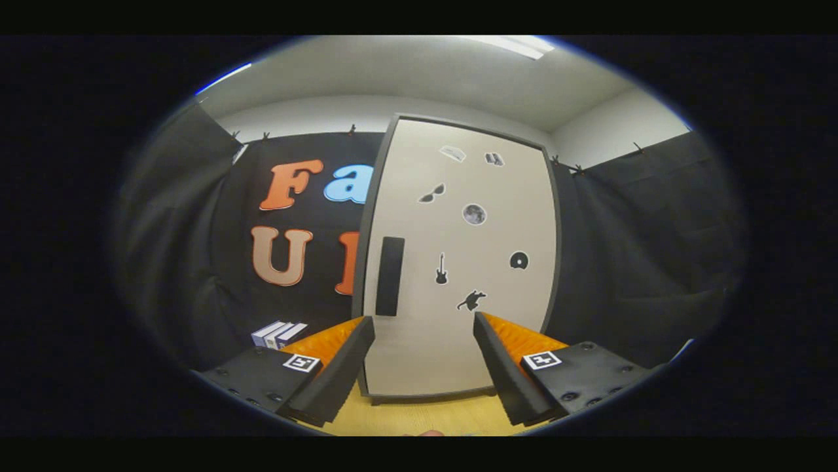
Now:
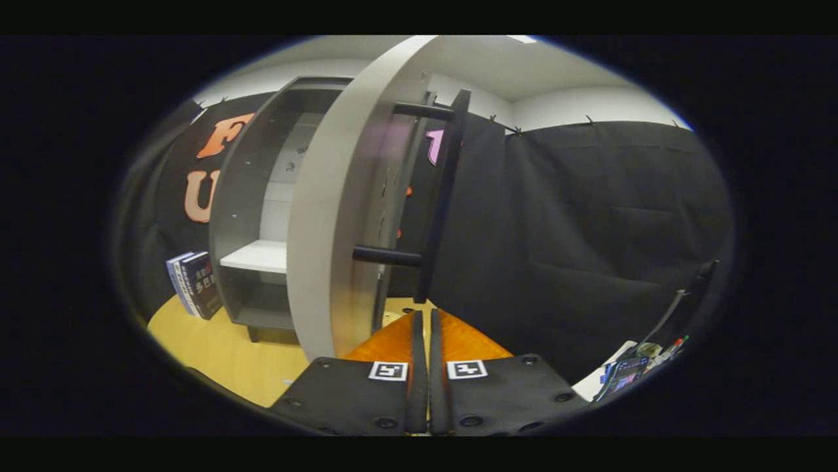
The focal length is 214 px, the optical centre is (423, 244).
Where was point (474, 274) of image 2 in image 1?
[568, 321]
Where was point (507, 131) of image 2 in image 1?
[570, 171]
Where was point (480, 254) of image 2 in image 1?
[572, 300]
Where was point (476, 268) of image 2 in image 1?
[570, 315]
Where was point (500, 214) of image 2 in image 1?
[585, 258]
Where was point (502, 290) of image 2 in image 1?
[594, 332]
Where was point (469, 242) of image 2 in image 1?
[563, 292]
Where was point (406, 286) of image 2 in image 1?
hidden
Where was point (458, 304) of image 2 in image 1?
hidden
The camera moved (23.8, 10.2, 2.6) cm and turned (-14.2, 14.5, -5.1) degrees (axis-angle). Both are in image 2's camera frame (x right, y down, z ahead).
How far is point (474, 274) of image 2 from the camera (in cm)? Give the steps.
Same point in image 1: (568, 321)
Lens distortion: too large to triangulate
Depth: about 127.2 cm
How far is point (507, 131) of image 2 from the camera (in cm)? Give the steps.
Same point in image 1: (570, 171)
Lens distortion: too large to triangulate
Depth: about 127.2 cm
